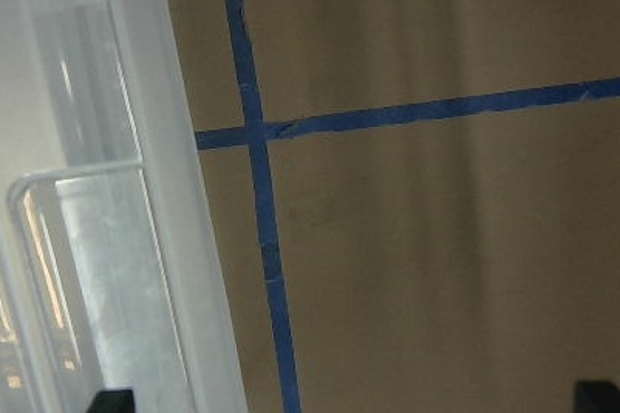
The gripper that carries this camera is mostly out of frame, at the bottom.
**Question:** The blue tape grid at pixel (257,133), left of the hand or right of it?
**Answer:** Left.

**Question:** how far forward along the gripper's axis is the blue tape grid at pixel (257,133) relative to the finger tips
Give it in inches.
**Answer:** Roughly 8.9in.

